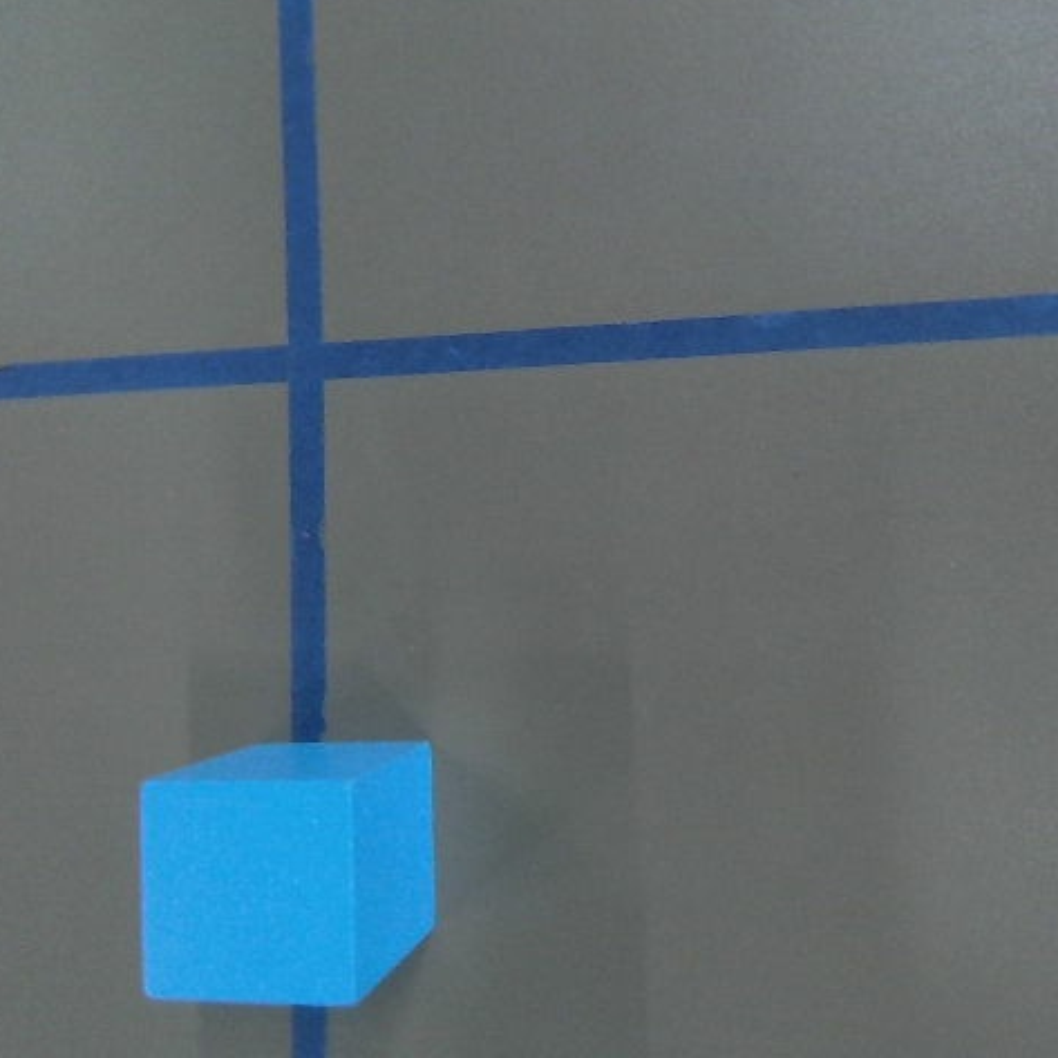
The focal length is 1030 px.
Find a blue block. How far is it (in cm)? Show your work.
Location: (289, 855)
Opposite edges: (142, 874), (432, 874)
Size in pixels = 432 − 142 = 290 px
Real size ≈ 6.7 cm
Distance = focal length × real size / size in pixels = 1030 × 6.7 / 290 = 23.8 cm
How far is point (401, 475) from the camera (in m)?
0.275
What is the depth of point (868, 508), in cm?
25.7
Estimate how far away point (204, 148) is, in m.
0.287
